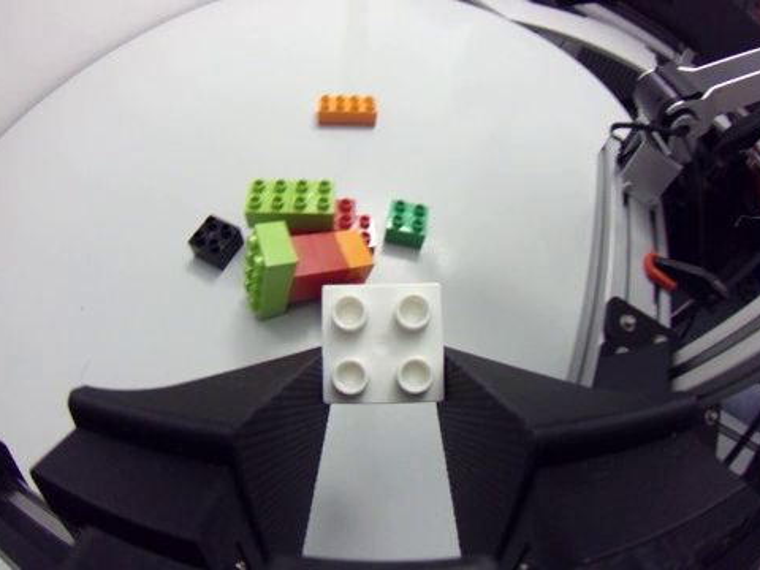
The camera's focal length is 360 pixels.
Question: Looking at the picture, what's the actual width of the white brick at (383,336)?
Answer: 33 mm.

